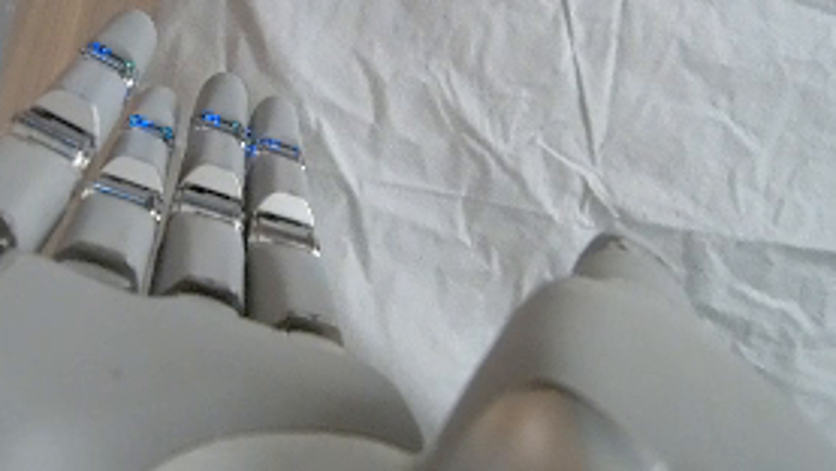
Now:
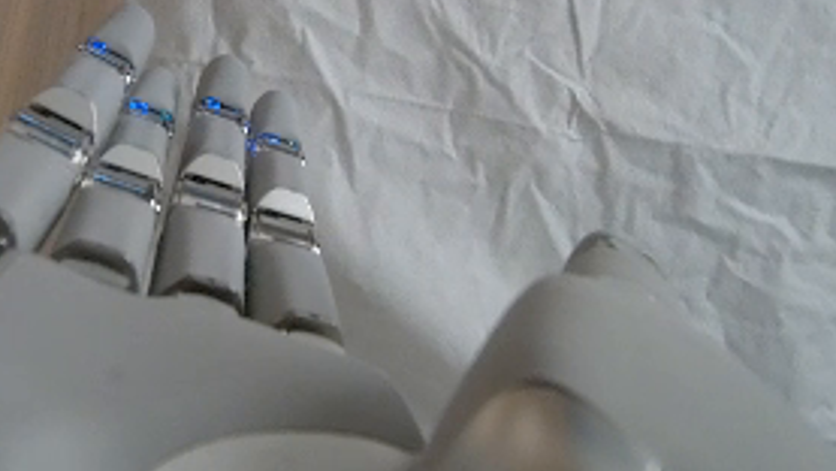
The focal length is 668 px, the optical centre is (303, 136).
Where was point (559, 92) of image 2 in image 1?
[571, 179]
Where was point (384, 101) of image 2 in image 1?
[398, 188]
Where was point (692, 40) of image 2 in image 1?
[699, 127]
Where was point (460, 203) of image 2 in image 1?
[475, 291]
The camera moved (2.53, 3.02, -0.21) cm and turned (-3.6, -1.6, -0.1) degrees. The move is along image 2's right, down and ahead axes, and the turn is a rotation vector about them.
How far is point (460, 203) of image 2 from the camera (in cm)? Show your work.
In image 1: (475, 291)
Lens distortion: small, but non-square pixels can throw off triangulation
Depth by eye ≈ 52.3 cm
